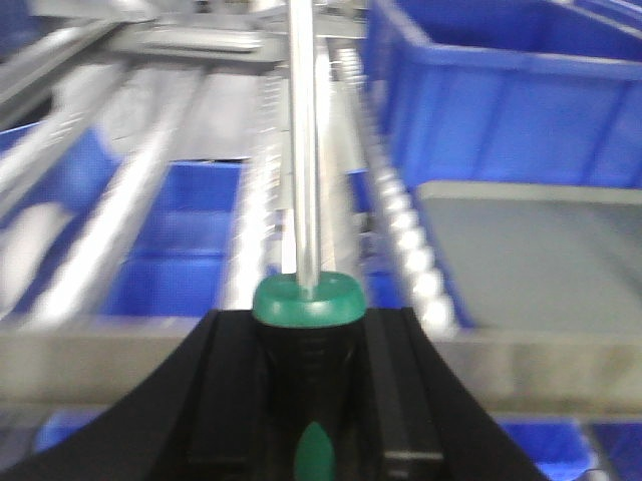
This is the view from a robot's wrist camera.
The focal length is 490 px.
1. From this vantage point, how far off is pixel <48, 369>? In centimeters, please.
I'd estimate 35.1cm.
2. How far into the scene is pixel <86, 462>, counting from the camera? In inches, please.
Roughly 2.5in from the viewpoint.
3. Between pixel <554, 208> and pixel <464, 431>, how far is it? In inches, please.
About 22.1in.
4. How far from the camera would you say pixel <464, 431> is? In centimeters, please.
Roughly 7.5cm from the viewpoint.
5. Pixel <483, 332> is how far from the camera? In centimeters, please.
Roughly 39.6cm.
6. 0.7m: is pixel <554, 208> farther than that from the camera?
no
